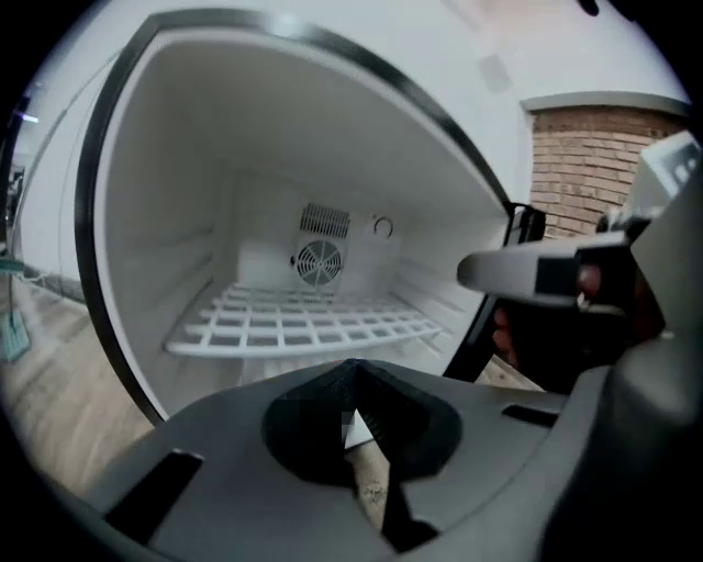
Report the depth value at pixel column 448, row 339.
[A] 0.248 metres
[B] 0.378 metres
[A] 0.248 metres
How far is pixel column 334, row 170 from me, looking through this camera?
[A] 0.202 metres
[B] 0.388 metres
[A] 0.202 metres
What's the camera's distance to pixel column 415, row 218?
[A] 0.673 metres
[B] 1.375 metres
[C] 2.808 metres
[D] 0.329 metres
[D] 0.329 metres
